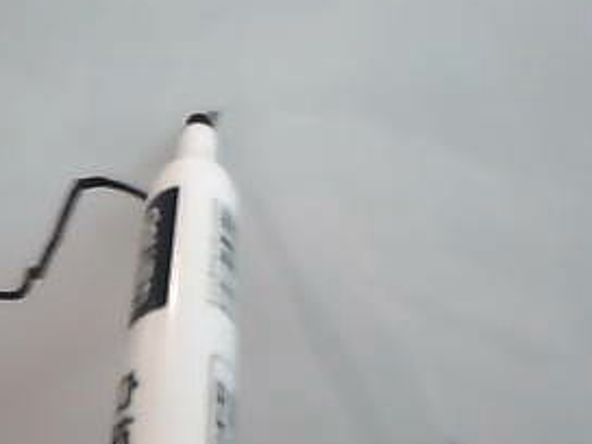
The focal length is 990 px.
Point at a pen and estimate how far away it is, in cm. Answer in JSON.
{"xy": [170, 397], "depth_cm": 11.3}
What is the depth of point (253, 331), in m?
0.192
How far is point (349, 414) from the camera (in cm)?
18.4
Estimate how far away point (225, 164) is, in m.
0.188
